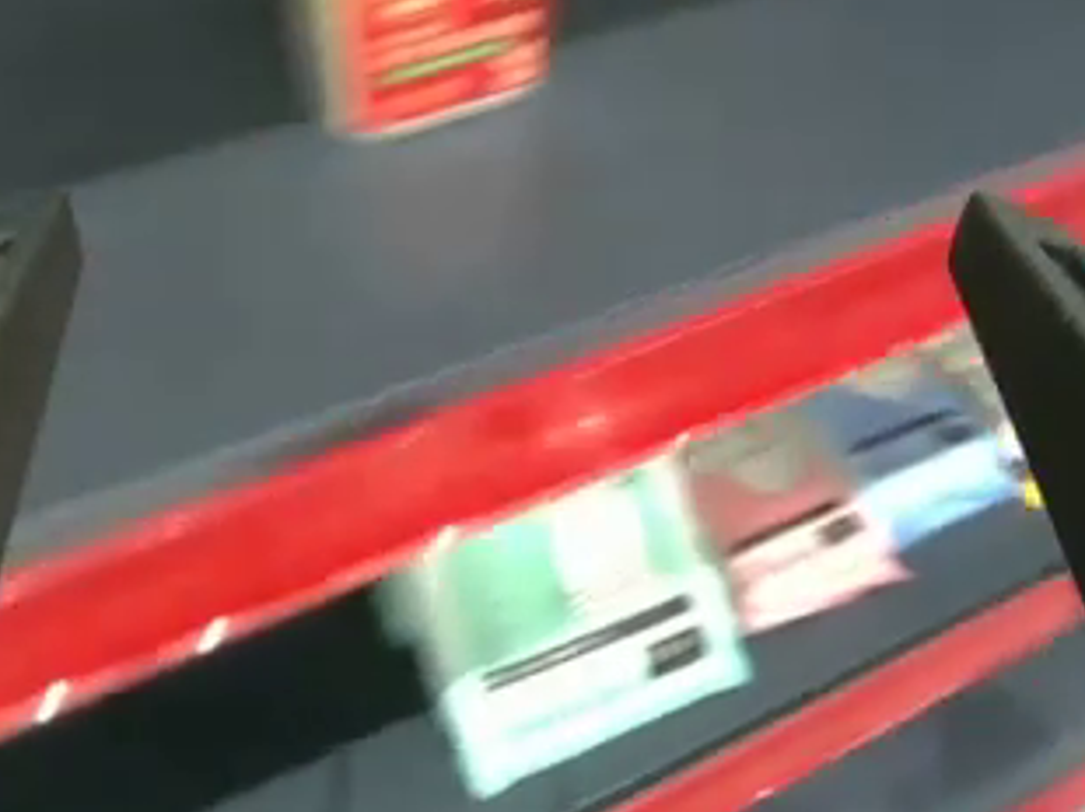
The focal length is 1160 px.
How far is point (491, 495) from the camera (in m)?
0.345
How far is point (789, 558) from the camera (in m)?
0.737
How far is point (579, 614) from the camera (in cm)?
67.1
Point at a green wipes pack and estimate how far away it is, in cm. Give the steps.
Pixel: (558, 610)
Edge pixels: (428, 685), (708, 558)
Size in the image = √((708 - 428)² + (685 - 558)²) = 307 px
Physical size ≈ 18.6 cm
Distance = focal length · physical size / size in the image = 1160 · 18.6 / 307 = 70.3 cm
